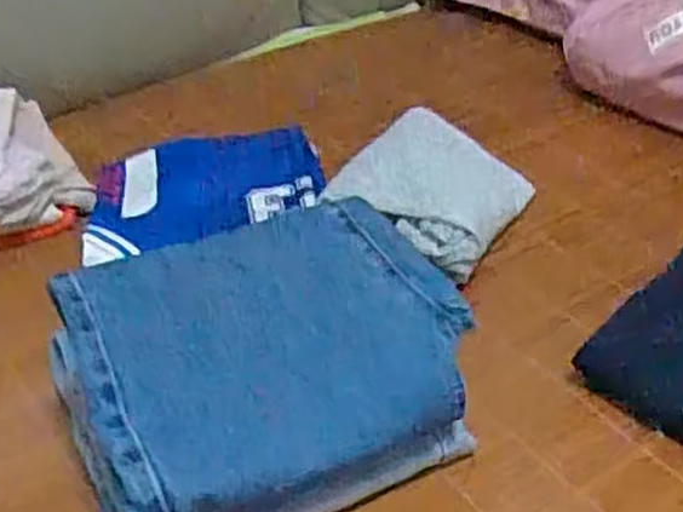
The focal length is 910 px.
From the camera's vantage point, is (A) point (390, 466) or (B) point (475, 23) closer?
(A) point (390, 466)

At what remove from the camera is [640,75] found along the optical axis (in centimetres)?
108.1

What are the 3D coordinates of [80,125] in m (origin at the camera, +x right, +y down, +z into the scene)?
(-0.415, -0.206, 1.520)

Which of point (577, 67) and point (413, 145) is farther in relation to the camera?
point (577, 67)

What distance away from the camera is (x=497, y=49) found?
132.3cm

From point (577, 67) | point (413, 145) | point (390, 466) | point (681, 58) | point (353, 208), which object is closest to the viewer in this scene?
point (390, 466)

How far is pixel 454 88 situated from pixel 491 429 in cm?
76.5

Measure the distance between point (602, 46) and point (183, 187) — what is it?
59.9 centimetres

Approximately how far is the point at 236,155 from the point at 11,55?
0.743m

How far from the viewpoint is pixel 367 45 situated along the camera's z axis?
4.422 ft

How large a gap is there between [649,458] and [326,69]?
0.878m

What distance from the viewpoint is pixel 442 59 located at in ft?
4.418

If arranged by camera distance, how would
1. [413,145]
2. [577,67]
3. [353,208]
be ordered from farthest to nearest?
1. [577,67]
2. [413,145]
3. [353,208]

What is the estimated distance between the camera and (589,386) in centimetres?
72.3

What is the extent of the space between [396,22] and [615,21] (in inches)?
12.73

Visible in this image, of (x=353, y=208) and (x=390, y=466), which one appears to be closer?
(x=390, y=466)

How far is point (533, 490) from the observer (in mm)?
648

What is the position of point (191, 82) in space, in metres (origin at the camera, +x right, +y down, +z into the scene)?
(-0.213, -0.248, 1.366)

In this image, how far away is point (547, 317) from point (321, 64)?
69.3 centimetres

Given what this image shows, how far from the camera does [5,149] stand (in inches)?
38.52

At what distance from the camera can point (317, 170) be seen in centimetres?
99.6

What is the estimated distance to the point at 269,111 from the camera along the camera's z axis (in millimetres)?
1426

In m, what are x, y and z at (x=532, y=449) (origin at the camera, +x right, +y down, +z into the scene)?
(0.147, 0.149, 0.677)
